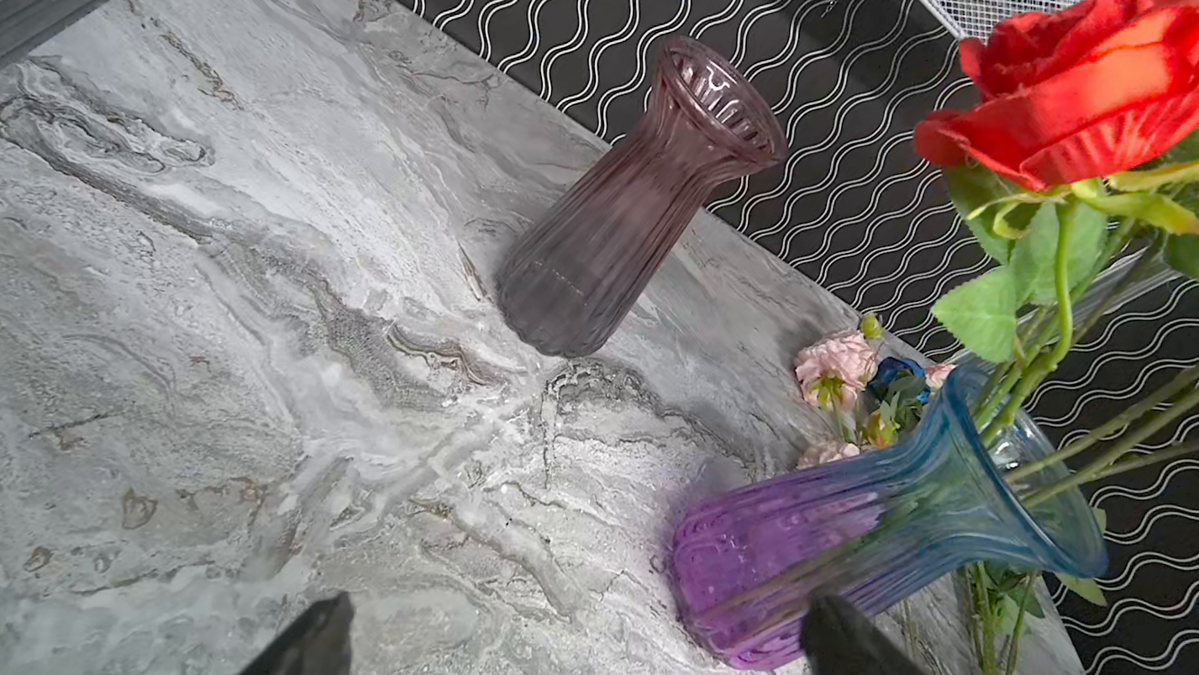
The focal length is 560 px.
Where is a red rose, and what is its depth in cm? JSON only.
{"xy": [1091, 80], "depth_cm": 17.2}
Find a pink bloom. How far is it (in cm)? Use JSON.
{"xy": [844, 356], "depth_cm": 63.1}
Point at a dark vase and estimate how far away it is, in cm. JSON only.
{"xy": [575, 272], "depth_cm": 39.1}
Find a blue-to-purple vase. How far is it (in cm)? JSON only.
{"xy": [867, 524], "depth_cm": 29.6}
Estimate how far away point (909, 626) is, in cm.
51.0
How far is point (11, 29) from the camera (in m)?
0.35
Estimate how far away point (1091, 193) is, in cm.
19.4
